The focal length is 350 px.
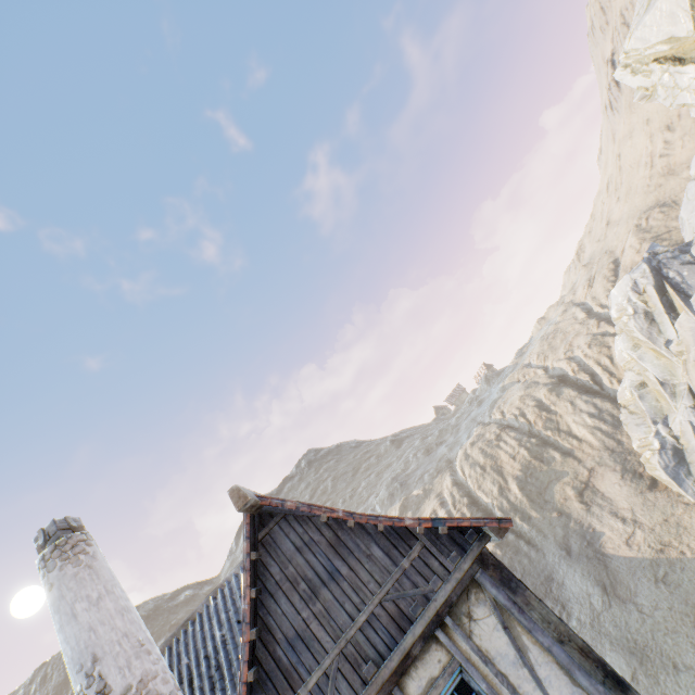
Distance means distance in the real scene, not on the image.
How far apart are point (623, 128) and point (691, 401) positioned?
174ft

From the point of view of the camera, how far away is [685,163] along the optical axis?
37.2 meters

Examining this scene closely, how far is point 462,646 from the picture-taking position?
183 inches

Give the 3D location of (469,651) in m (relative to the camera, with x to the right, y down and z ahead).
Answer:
(1.63, 4.04, 4.62)

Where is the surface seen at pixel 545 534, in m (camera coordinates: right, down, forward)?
(15.70, 14.84, 27.53)

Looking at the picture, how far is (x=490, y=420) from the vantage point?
169ft

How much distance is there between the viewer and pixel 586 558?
77.4ft

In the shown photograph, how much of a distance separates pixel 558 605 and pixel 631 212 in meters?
47.2

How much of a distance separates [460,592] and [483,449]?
41415mm

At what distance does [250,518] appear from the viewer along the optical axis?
5.29 m

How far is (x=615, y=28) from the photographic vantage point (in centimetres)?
5566

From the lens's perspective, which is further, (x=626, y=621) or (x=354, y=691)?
(x=626, y=621)

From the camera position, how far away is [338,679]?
14.8 ft

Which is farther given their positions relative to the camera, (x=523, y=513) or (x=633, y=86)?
(x=523, y=513)

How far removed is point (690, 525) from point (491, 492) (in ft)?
57.5

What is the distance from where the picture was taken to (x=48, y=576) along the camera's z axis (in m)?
5.20

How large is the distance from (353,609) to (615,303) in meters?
33.7

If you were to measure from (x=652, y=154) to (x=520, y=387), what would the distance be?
33.5 metres

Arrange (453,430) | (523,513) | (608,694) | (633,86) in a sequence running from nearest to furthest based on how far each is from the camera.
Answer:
(608,694)
(633,86)
(523,513)
(453,430)

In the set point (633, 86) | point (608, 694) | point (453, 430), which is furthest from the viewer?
point (453, 430)

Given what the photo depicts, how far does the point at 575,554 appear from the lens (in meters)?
24.5

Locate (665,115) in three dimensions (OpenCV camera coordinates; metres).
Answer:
(38.99, -28.46, 42.66)

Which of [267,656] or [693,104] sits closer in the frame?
[267,656]
